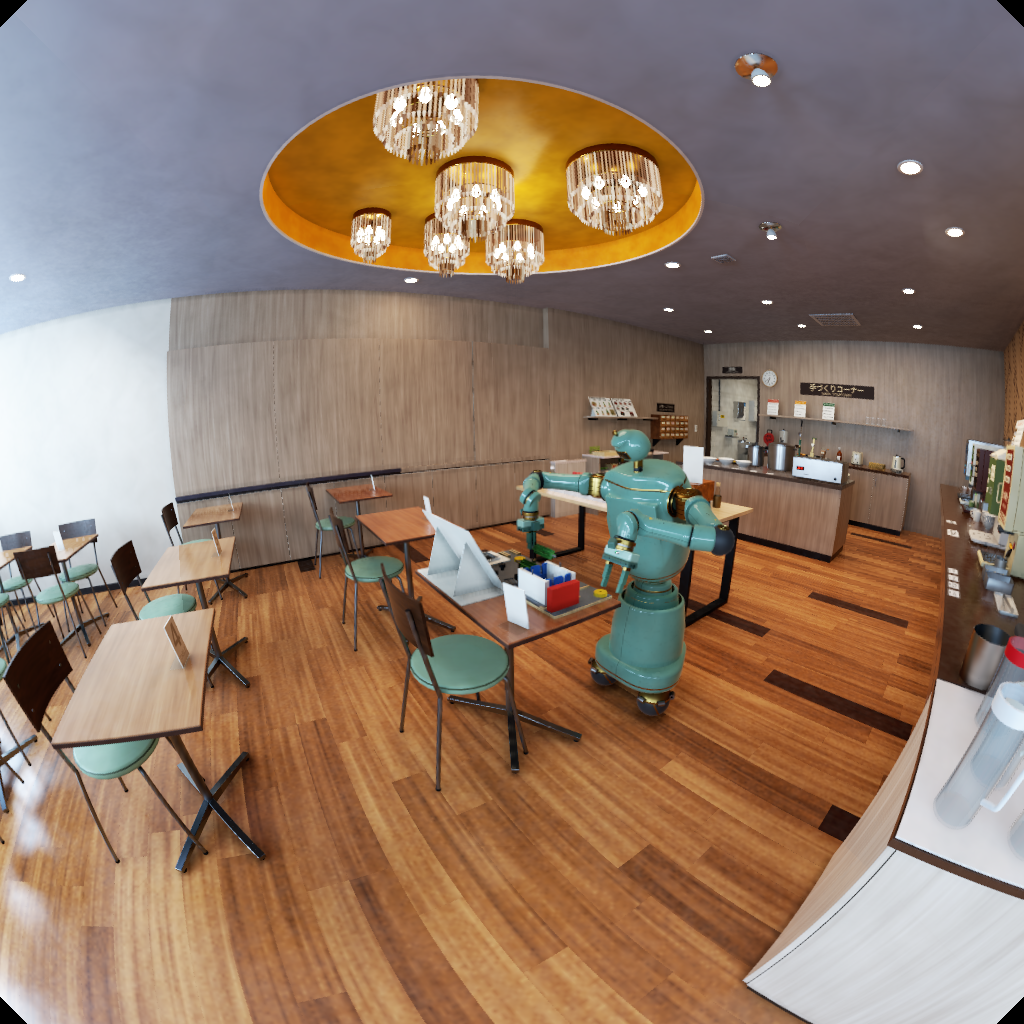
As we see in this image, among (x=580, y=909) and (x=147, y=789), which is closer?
(x=580, y=909)

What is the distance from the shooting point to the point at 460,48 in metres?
0.841

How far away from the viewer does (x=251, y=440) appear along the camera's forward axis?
11.361ft

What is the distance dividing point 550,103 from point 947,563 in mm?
2983

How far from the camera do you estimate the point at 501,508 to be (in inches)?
203.08

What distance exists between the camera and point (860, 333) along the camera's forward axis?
4.140 meters

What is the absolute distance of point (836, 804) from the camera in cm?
101.6

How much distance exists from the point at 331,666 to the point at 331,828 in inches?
45.57

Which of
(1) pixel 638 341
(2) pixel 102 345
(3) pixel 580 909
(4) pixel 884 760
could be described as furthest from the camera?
(1) pixel 638 341

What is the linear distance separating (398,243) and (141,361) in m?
2.690

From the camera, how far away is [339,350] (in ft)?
12.358

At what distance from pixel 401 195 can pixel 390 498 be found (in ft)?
9.654

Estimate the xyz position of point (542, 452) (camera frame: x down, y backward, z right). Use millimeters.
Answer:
(-755, -5347, 387)

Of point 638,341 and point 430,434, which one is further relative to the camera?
point 638,341

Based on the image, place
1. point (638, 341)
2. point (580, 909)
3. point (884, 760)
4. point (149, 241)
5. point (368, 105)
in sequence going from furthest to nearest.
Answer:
point (638, 341), point (149, 241), point (368, 105), point (884, 760), point (580, 909)

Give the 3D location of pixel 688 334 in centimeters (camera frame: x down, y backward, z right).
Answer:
(-293.5, -619.5, 291.9)

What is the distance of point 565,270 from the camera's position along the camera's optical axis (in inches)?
140.22

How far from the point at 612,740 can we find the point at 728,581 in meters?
1.737

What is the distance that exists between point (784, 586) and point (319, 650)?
3.582m

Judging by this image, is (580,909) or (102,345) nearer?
(580,909)

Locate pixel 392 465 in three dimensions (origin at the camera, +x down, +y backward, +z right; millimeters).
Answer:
(-488, -4322, -1254)

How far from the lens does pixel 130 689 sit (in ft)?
2.561

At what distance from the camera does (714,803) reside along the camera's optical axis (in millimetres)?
1203
